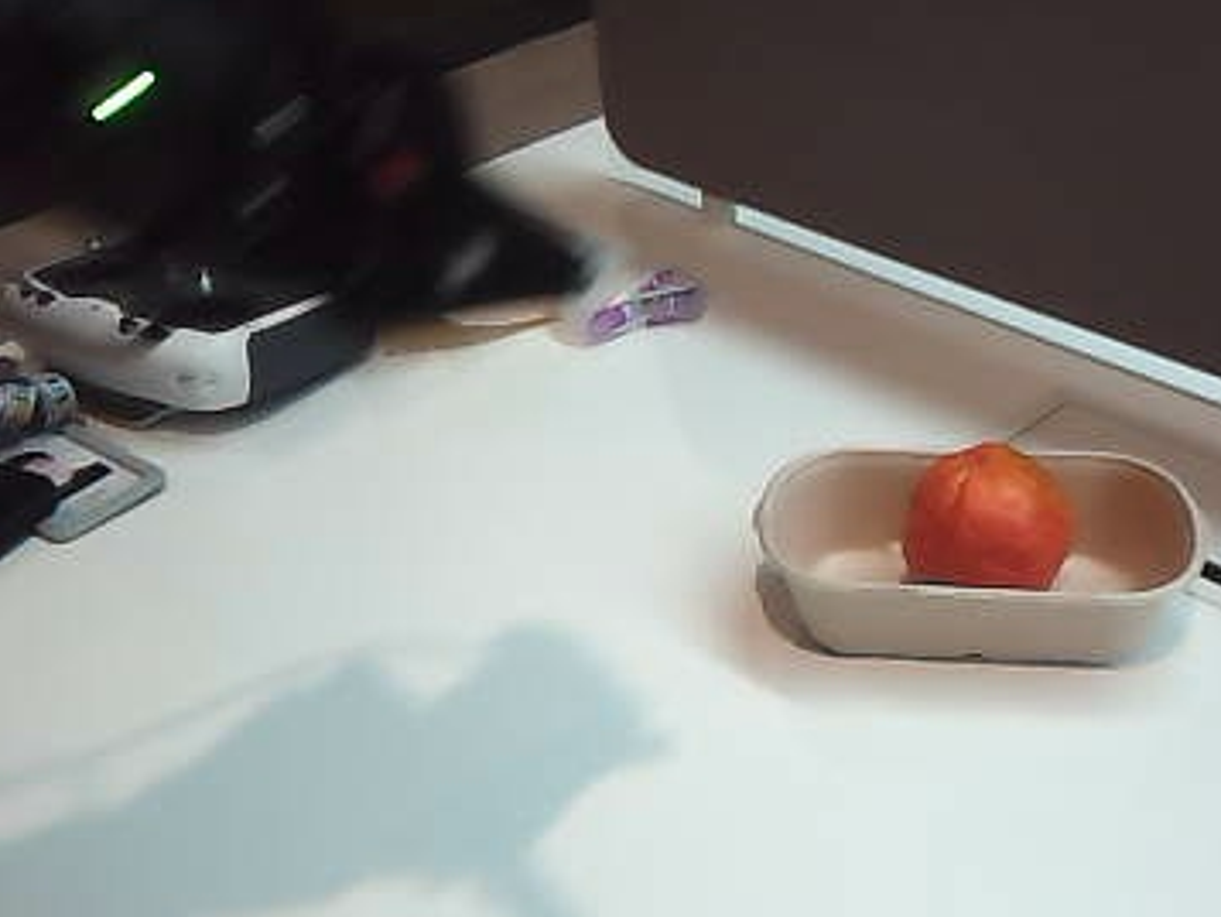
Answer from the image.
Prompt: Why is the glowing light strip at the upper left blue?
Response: The glowing strip at the upper left is actually green-white, not blue.

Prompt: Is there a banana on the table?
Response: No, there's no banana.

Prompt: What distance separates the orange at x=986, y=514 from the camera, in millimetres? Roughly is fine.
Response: around 654 millimetres

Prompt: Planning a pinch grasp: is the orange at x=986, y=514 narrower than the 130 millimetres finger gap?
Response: yes

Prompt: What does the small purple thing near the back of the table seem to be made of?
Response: It seems to be made of shiny, partly see-through plastic.

